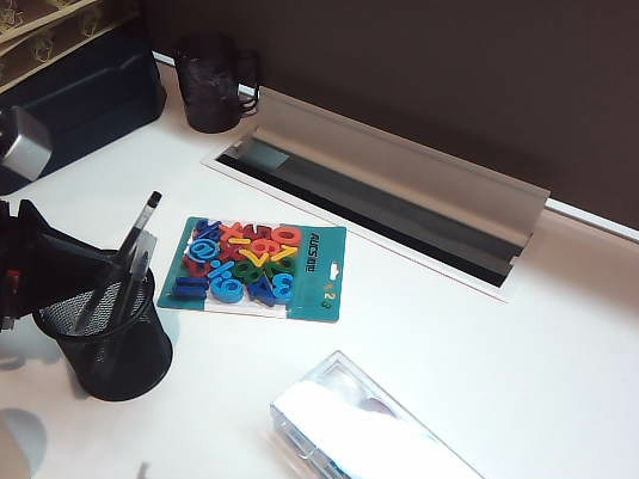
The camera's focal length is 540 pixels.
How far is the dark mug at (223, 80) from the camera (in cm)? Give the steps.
True span ≈ 10.1 cm
Edges: (180, 87), (258, 76)
Span in the image = √((258 − 180)² + (87 − 76)²) = 79 px
Depth = focal length × true span / span in the image = 540 × 10.1 / 79 = 69.0 cm
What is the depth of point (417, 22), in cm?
54.4
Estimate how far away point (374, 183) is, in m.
0.651
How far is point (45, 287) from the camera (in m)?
0.386
